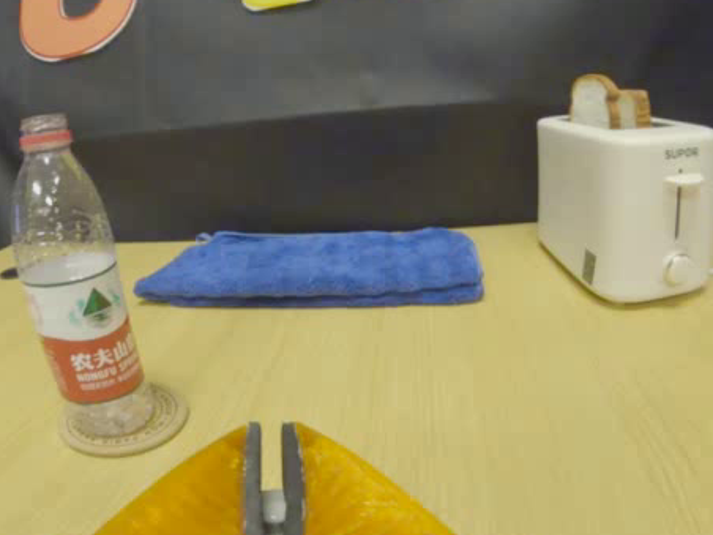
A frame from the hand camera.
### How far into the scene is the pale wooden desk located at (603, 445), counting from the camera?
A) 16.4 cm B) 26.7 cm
B

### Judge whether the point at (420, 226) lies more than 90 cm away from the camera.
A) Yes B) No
B

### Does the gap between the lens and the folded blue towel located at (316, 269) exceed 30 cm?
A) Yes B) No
A

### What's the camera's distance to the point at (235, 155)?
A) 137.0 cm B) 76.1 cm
B

